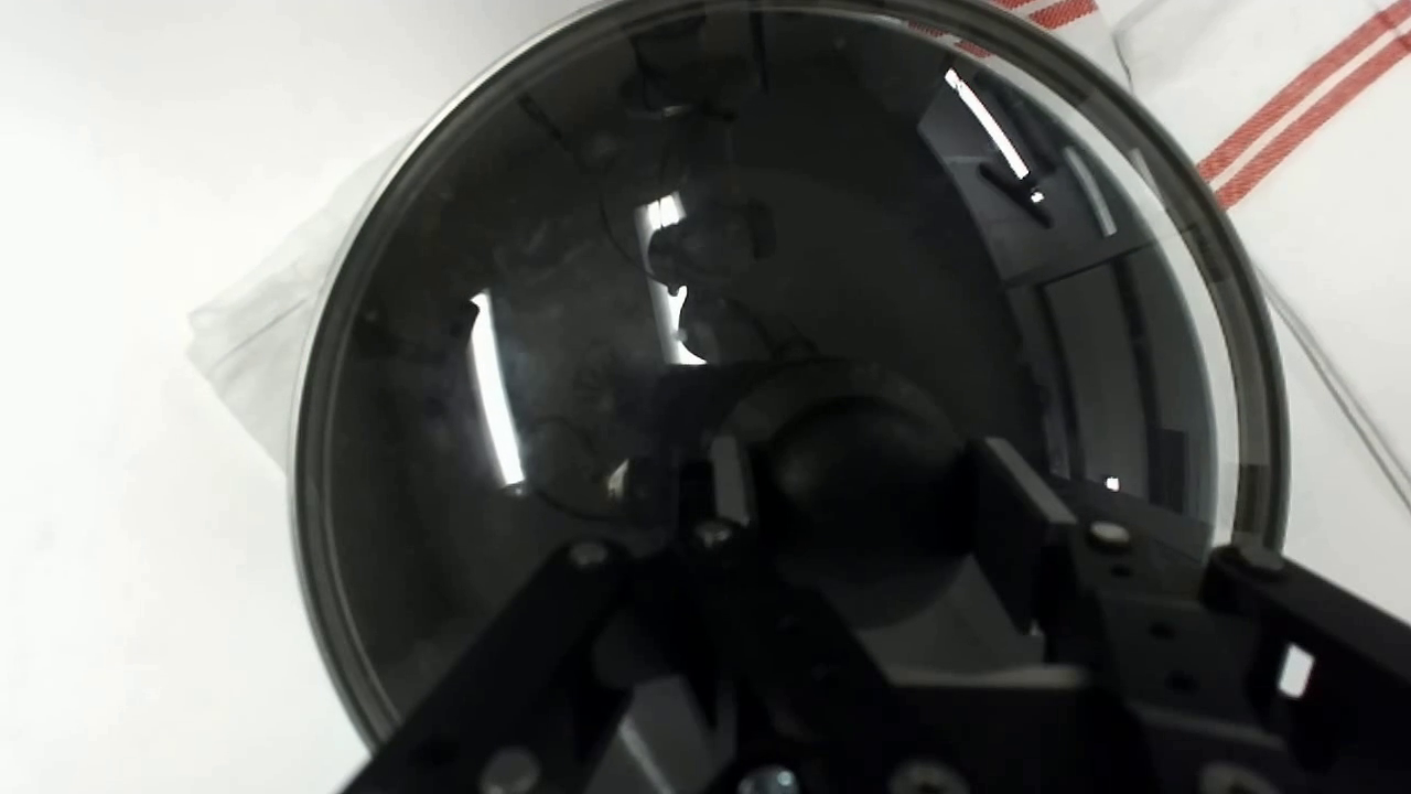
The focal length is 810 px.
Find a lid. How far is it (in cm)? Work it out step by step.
Location: (756, 207)
Opposite edges: (302, 394), (1253, 281)
Size in the image = √((1253 - 302)² + (394 - 281)²) = 958 px
Physical size ≈ 22.8 cm
Depth = focal length × physical size / size in the image = 810 × 22.8 / 958 = 19.3 cm
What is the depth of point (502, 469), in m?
0.19
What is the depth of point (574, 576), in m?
0.11
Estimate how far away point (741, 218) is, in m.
0.20
